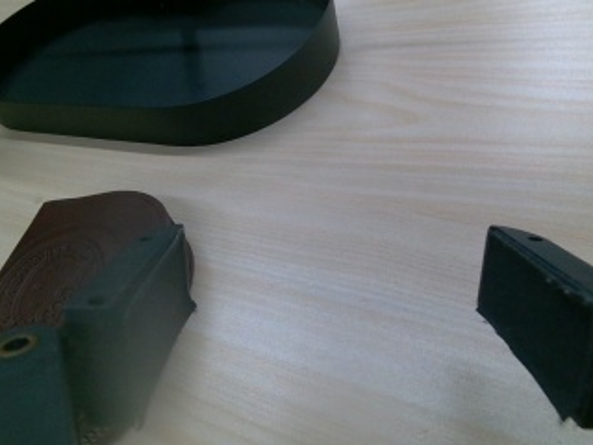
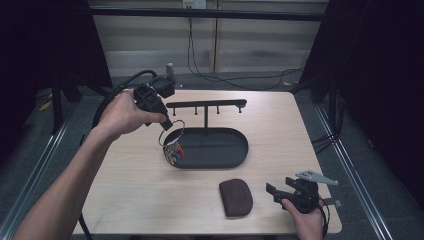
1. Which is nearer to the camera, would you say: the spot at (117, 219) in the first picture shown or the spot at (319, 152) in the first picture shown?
The spot at (117, 219) in the first picture shown.
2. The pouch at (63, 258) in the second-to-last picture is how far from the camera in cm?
Approximately 16.8 cm.
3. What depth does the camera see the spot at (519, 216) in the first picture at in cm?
Approximately 15.9 cm.
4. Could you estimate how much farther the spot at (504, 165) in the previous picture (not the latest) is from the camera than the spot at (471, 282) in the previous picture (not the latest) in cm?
Approximately 2.6 cm.
